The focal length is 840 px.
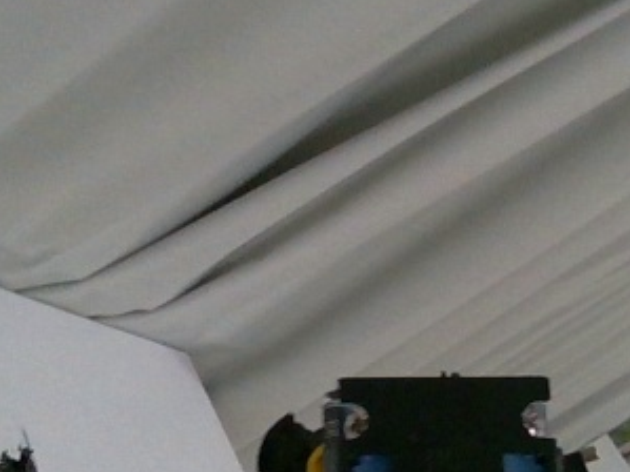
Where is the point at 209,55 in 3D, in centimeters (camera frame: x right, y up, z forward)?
(-7.2, 12.2, 57.9)

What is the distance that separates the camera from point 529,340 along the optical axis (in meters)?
1.308

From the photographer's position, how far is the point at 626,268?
122.6 centimetres

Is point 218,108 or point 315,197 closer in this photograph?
point 218,108

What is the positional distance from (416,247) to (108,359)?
1.221 feet

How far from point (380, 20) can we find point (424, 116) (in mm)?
126

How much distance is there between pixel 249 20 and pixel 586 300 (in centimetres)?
86.7

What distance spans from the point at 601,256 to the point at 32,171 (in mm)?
810

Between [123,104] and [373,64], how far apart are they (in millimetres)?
193

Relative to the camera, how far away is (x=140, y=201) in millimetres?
686

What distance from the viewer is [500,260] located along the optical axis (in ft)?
3.203

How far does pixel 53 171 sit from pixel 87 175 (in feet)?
0.090

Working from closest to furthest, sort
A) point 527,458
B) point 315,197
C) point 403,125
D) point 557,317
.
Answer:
1. point 527,458
2. point 403,125
3. point 315,197
4. point 557,317

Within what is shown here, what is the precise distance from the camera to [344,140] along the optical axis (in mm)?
744

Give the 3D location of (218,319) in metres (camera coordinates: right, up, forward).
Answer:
(-0.110, -0.095, 0.947)

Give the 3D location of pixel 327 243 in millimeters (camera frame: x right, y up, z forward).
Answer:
(12, -8, 854)

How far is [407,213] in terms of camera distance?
843 millimetres

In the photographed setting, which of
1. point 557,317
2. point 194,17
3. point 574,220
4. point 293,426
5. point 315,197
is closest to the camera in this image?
point 293,426

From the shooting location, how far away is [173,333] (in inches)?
37.37

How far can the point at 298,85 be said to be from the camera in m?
0.640

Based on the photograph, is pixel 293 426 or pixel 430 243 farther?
pixel 430 243

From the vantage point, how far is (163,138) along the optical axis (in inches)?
24.87

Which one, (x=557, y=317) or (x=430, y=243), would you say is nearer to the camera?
(x=430, y=243)
